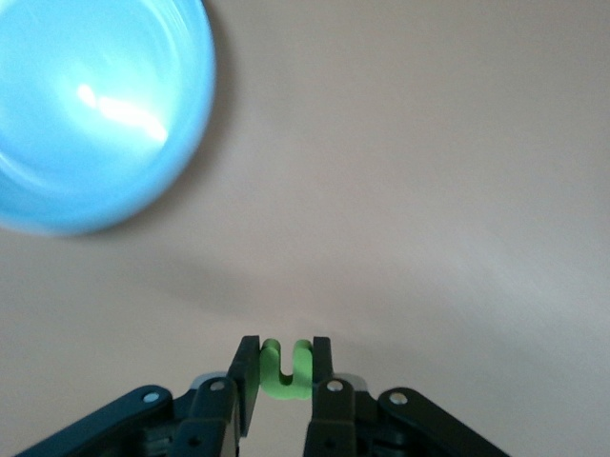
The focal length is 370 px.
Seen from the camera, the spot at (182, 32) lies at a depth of 22.5 cm.
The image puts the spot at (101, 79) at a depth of 23.5 cm.
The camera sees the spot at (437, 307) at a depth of 24.3 cm.
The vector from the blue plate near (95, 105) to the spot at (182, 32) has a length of 7.2 cm.
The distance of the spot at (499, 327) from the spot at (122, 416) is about 22.8 cm.
